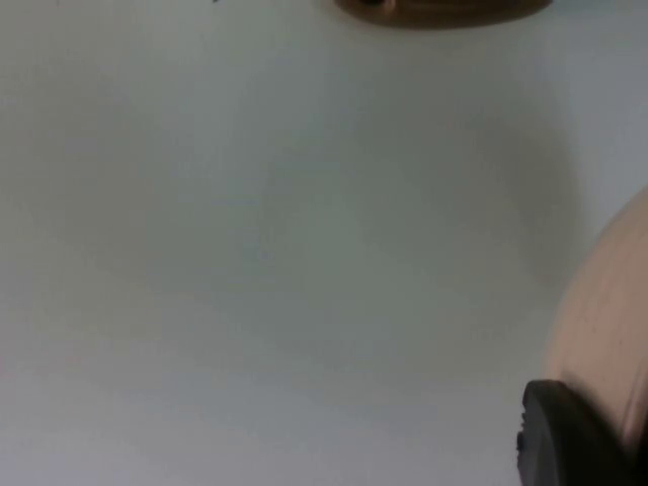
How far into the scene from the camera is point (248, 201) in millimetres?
248

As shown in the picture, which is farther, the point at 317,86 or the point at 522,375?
the point at 522,375

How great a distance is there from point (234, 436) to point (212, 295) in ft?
0.191

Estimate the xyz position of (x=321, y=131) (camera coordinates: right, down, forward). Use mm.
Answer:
(-3, -50, 251)

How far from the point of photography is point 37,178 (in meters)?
0.234

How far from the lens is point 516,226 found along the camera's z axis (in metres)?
0.267

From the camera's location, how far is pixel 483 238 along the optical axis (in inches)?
10.41

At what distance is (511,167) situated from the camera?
0.265 metres

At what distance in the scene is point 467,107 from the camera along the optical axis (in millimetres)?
260

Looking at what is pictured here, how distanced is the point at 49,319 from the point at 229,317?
67 millimetres

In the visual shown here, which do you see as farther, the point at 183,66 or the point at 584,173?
the point at 584,173

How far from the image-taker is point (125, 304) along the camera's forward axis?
9.53 inches

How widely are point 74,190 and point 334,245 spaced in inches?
4.02

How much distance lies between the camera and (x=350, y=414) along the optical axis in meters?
0.259

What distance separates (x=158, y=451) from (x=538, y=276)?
173mm

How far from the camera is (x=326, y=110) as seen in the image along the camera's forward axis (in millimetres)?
251

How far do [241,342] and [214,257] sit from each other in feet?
0.118

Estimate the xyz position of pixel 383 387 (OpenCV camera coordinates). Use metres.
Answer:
(0.023, 0.056, 0.261)

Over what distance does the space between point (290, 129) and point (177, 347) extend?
0.321 feet

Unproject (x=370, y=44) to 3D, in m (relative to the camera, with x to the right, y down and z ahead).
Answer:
(0.017, -0.084, 0.250)
